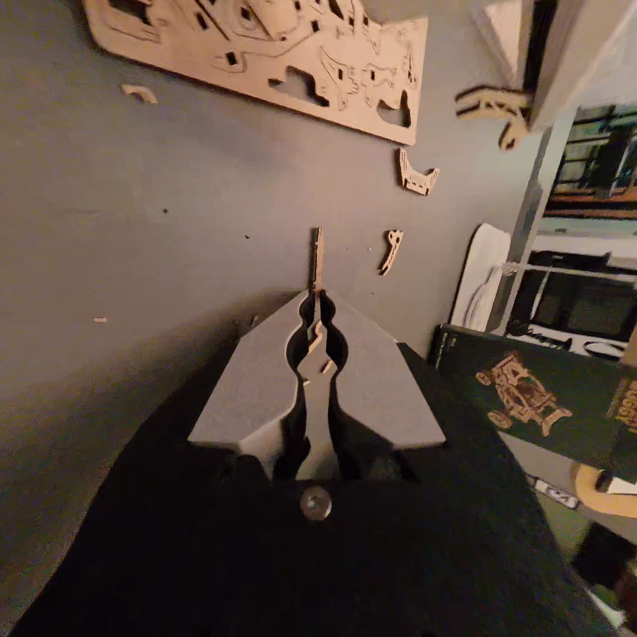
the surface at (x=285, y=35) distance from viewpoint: 0.105 m
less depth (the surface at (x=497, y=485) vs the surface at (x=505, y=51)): the surface at (x=497, y=485)
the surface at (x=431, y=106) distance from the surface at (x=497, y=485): 0.228 m
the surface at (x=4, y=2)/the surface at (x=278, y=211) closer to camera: the surface at (x=4, y=2)
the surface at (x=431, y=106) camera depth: 0.186 m
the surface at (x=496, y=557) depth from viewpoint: 0.043 m
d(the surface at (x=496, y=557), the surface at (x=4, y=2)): 0.154 m
